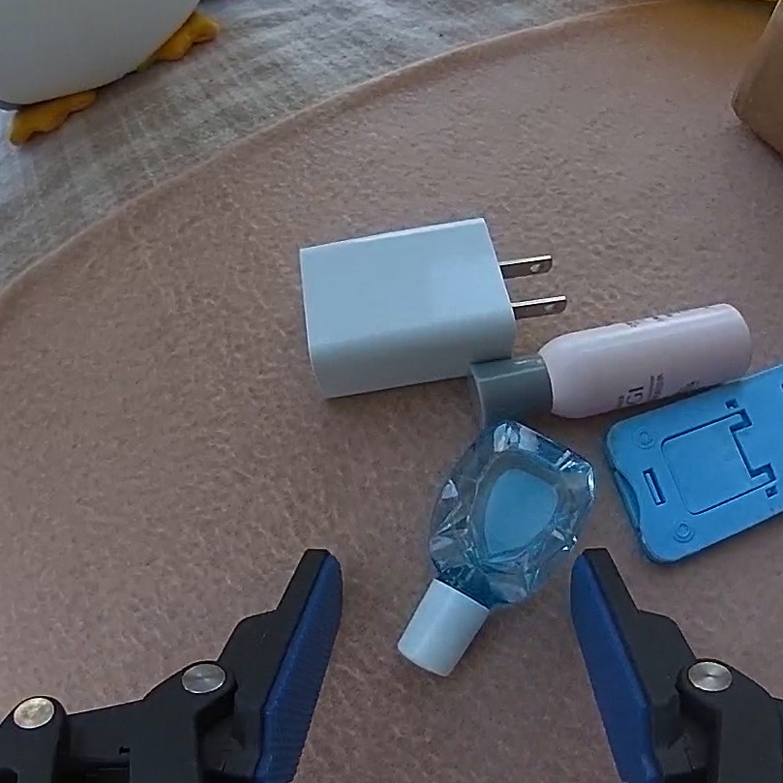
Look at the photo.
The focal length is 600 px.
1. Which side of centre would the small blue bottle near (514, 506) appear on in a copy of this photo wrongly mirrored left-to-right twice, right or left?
right
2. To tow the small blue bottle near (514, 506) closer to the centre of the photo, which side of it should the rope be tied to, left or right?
left
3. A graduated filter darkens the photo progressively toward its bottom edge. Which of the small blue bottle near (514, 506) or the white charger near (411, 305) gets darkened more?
the small blue bottle
